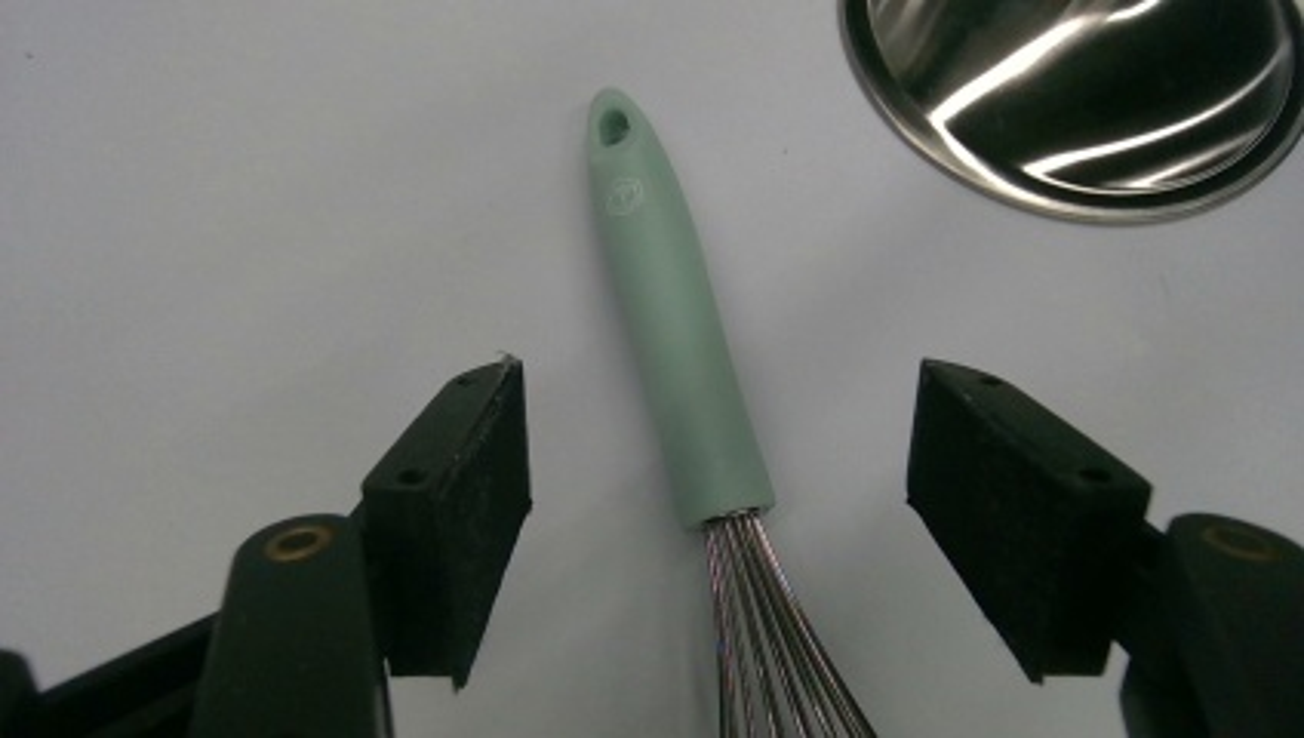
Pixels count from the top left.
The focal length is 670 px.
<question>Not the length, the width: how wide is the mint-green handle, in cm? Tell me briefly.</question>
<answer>Looks like 2.2 cm.</answer>
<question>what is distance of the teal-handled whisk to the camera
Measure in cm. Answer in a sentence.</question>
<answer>I'd say 13.2 cm.</answer>
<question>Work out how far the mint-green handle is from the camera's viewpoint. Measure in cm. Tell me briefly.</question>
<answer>About 16.6 cm.</answer>
